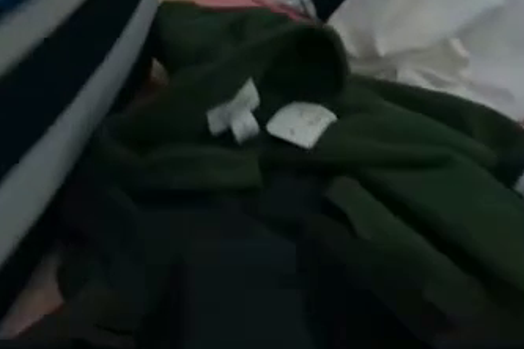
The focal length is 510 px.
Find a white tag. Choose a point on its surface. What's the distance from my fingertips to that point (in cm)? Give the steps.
Where the fingertips would meet: pixel (246, 239), depth ≈ 11.0 cm
White tag: pixel (298, 123), depth ≈ 35.8 cm
Ahead = object depth − fingertip depth = 35.8 − 11.0 = 24.8 cm
Right of the fingertips ≈ 5.9 cm
Down from the fingertips ≈ -3.8 cm
Straight-line distance = √(ahead² + right² + down²) = √(24.8² + 5.9² + (-3.8)²) = 25.8 cm
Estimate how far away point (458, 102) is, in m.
0.397
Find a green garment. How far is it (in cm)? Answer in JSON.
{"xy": [452, 249], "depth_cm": 28.7}
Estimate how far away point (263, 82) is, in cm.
35.8
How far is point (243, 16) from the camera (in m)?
0.414
